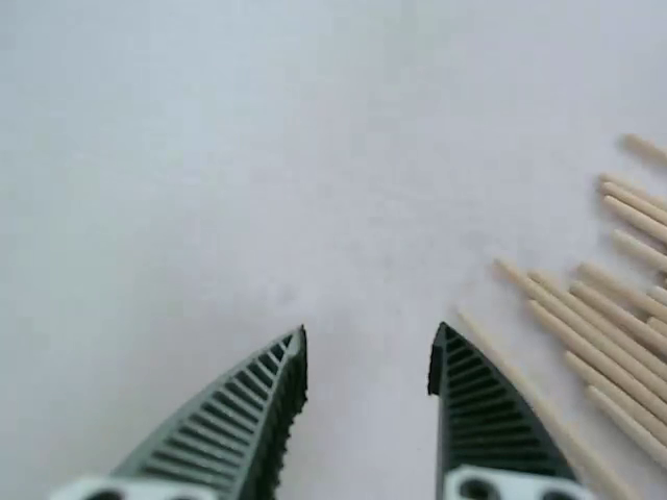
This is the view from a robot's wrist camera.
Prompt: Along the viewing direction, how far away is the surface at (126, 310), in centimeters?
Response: 19.0 centimeters

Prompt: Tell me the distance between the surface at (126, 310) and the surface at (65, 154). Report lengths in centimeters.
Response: 8.9 centimeters

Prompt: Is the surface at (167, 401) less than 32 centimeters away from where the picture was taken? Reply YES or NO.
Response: YES

